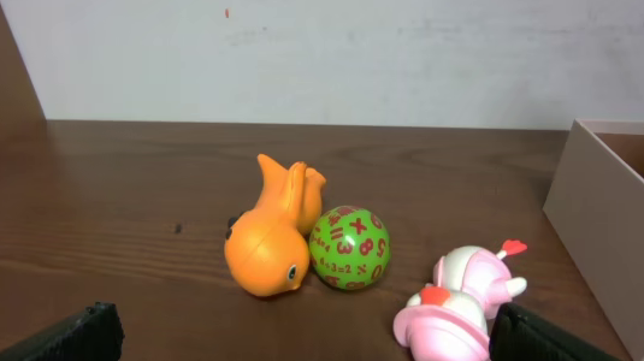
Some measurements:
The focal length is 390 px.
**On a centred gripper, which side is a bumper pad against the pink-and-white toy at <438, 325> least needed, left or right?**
Left

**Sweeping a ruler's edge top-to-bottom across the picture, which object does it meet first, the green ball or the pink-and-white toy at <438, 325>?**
The green ball

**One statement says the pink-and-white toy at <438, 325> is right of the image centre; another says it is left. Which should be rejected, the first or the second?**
The second

